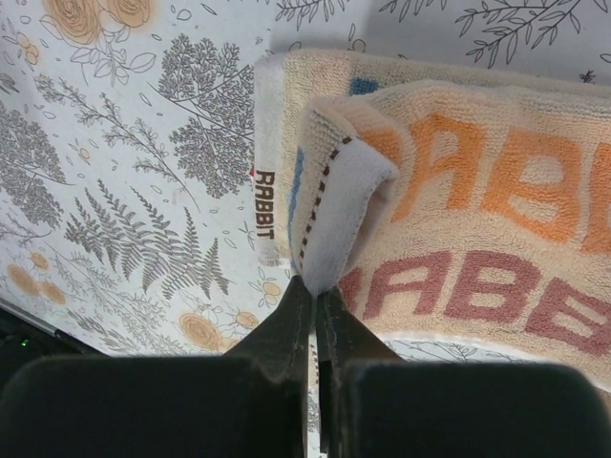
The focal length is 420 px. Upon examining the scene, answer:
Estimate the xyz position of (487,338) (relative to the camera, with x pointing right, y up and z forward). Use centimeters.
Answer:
(9.0, -5.4, 19.9)

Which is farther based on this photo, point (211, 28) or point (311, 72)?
point (211, 28)

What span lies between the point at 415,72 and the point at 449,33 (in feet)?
0.067

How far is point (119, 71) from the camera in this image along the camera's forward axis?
23.6 cm

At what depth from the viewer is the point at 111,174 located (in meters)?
0.283

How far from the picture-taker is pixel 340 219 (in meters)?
0.123

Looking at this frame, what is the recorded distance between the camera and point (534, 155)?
0.151 metres

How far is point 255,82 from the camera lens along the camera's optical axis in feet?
0.636

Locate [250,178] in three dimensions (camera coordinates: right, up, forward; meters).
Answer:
(-0.031, 0.028, 0.237)

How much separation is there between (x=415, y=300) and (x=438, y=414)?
0.169 m

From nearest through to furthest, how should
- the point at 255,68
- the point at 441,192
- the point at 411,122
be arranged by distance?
the point at 411,122, the point at 441,192, the point at 255,68

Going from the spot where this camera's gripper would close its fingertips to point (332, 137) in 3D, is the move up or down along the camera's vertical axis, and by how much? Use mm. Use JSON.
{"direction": "up", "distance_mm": 46}

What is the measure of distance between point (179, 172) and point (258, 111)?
84 millimetres

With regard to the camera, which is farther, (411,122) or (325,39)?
(325,39)

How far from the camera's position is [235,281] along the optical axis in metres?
0.289

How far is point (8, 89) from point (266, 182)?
0.667 feet

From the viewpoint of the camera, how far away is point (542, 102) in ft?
0.468

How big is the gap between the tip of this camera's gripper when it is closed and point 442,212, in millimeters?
64

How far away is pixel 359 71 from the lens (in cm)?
16.7

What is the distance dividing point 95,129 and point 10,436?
0.897 ft

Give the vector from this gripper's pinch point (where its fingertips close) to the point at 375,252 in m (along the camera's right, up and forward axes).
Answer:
(0.027, 0.009, 0.028)

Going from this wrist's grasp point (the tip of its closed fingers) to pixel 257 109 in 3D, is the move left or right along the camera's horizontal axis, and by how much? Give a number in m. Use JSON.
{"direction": "left", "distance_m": 0.026}

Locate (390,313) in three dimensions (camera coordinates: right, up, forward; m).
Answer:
(0.041, -0.040, 0.196)

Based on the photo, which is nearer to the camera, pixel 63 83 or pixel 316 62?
pixel 316 62

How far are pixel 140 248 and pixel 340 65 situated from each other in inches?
8.46

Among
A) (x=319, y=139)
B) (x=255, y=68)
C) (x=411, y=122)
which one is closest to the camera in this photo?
(x=319, y=139)

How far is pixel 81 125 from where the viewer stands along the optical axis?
27.1cm
